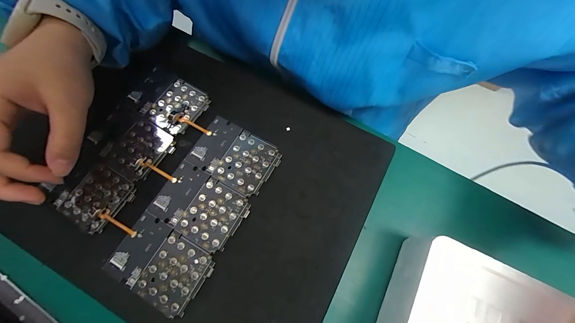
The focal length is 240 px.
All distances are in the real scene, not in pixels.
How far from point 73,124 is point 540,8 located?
31.1 cm

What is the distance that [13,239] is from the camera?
8.18 inches

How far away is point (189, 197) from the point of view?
223 millimetres

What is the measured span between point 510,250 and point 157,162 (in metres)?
0.338

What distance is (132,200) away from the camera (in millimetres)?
224

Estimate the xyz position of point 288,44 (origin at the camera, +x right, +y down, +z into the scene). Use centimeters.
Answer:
(0.0, -10.1, 20.9)

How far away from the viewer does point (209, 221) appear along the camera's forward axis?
216 millimetres

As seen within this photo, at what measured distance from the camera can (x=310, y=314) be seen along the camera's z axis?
19.7 centimetres

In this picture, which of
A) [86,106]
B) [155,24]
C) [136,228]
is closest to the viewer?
[86,106]

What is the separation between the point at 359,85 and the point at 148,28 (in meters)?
0.225

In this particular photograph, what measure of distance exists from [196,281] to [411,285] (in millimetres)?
165

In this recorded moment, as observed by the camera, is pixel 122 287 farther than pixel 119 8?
No

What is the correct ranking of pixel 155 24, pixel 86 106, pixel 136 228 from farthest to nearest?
pixel 155 24, pixel 136 228, pixel 86 106

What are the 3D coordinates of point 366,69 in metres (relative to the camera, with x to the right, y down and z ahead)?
(0.064, -0.074, 0.197)

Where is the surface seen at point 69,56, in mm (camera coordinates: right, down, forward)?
(-168, -81, 188)

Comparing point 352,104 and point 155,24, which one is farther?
point 155,24

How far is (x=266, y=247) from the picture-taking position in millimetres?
213

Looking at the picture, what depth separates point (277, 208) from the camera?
0.223 meters

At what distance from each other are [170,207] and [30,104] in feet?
0.391

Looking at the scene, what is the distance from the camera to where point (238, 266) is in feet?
0.676

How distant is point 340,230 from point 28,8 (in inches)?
11.71

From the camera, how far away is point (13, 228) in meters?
0.207
